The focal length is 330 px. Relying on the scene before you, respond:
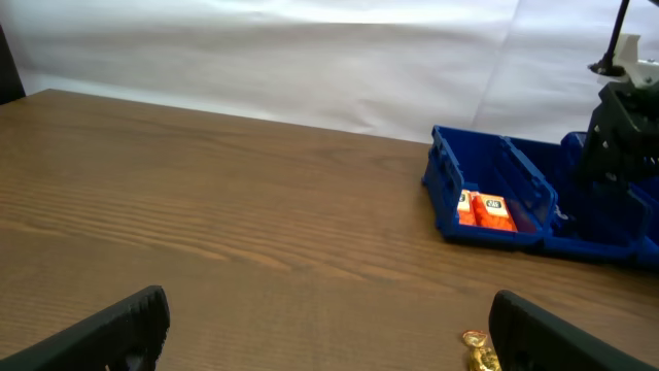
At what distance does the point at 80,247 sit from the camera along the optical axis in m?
0.309

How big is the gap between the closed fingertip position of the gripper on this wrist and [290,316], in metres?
0.196

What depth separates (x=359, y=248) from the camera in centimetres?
35.7

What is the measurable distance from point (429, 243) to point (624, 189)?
214 millimetres

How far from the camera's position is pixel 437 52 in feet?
1.668

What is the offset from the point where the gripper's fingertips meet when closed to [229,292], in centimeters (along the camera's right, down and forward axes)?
(-8.1, 5.6, 19.3)

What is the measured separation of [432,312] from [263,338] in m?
0.151

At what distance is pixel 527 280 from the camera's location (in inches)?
13.63

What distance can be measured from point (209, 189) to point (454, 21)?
16.49 inches

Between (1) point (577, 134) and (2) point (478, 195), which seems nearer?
(2) point (478, 195)

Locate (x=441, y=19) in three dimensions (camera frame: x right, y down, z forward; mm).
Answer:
(174, -244, 485)

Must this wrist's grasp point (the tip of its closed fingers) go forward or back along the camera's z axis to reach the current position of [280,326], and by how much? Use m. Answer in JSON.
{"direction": "forward", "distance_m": 0.172}

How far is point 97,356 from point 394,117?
0.550 metres

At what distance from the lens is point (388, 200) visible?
0.441 metres

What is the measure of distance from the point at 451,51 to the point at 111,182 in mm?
504

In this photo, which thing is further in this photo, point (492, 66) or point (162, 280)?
point (492, 66)

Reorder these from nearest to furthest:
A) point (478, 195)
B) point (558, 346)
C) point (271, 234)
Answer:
point (558, 346) → point (271, 234) → point (478, 195)

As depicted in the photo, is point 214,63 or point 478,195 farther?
point 214,63

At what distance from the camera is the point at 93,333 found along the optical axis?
72 millimetres

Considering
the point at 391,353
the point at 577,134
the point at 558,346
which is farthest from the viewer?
the point at 577,134

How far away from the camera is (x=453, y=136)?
1.490 feet

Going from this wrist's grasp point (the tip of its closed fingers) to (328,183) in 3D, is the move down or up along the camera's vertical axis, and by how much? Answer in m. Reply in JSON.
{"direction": "up", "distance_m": 0.039}

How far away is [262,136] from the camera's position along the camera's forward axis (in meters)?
0.556

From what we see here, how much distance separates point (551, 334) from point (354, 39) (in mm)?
517

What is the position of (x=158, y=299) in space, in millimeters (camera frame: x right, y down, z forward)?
(-47, 33, 95)

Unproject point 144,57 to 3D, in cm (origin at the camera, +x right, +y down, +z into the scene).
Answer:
(-30.9, -22.5, 57.7)

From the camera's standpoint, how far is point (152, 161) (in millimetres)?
450
